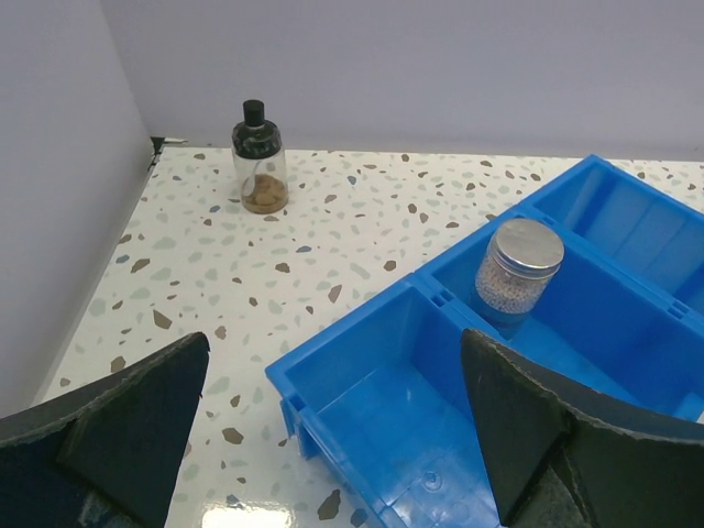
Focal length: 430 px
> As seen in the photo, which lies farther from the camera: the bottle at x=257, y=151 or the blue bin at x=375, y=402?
The bottle
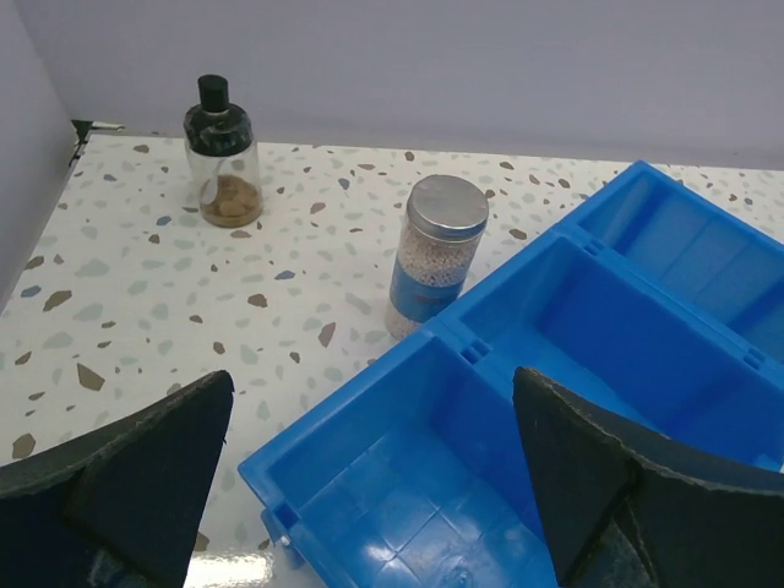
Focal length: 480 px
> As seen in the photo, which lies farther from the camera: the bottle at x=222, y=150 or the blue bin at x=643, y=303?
The bottle
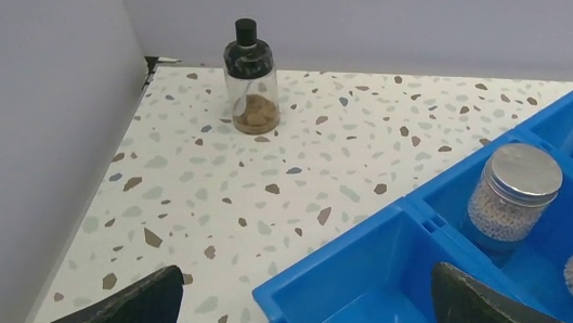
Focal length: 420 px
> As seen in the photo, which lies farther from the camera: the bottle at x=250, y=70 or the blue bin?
The bottle
